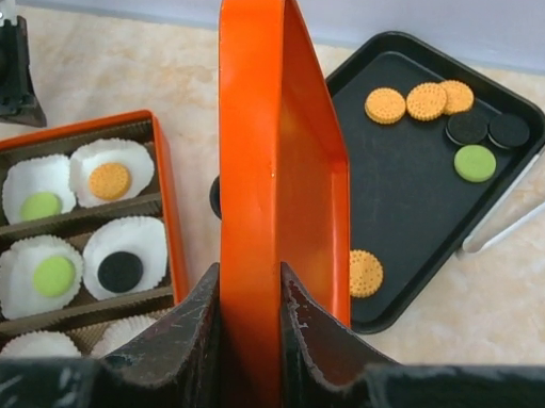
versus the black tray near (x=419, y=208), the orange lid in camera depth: closer
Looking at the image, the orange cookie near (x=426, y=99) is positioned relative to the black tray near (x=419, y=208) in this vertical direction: up.
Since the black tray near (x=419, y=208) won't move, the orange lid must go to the right in the image to meet it.
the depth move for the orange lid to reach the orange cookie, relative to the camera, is farther
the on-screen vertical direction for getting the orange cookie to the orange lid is down
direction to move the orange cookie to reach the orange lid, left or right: left
